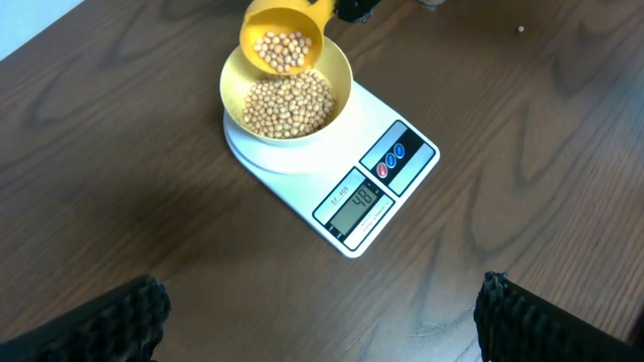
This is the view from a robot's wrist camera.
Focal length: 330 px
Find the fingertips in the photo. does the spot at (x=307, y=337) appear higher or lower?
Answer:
Lower.
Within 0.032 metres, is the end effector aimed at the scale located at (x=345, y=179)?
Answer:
Nope.
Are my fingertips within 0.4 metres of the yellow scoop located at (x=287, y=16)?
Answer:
Yep.
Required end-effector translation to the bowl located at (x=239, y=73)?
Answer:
Left: 0.082 metres, up: 0.027 metres and forward: 0.257 metres.
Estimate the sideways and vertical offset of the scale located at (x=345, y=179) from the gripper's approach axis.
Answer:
Right: 0.021 metres and down: 0.070 metres.
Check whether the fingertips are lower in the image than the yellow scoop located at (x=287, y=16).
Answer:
Yep.
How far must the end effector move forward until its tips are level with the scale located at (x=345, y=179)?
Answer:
About 0.225 metres.
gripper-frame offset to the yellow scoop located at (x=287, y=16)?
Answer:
Left: 0.028 metres, up: 0.076 metres and forward: 0.205 metres.
